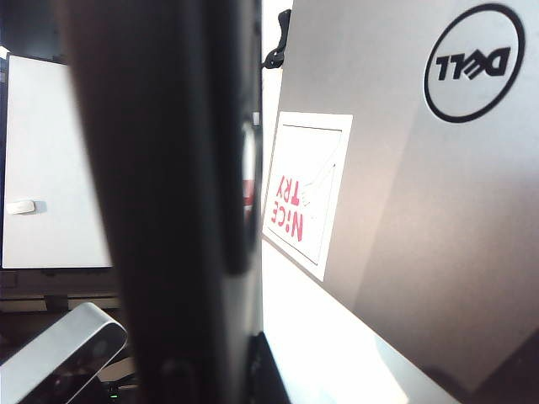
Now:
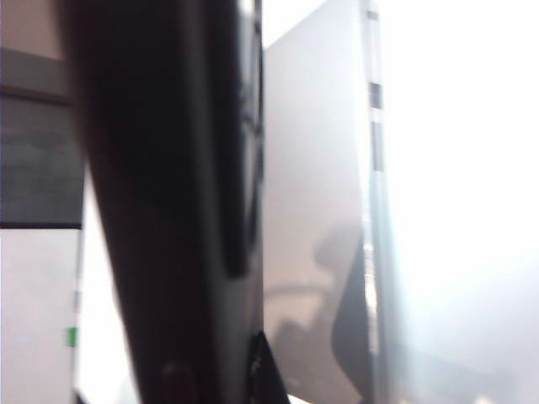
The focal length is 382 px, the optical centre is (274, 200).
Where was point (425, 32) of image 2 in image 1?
out of view
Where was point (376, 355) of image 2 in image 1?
out of view
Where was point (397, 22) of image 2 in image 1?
out of view
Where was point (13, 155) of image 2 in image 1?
out of view
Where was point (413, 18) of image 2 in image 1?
out of view
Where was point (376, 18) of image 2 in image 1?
out of view
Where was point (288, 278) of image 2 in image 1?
out of view
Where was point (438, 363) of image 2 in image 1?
out of view
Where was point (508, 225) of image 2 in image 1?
out of view
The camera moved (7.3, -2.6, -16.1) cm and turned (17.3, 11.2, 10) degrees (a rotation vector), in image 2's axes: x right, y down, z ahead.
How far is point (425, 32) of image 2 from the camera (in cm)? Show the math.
Same point in image 1: out of view, so can't triangulate
Depth by eye ≈ 19.1 cm
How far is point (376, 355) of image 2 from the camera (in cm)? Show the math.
Same point in image 1: out of view, so can't triangulate
Depth by eye ≈ 18.1 cm
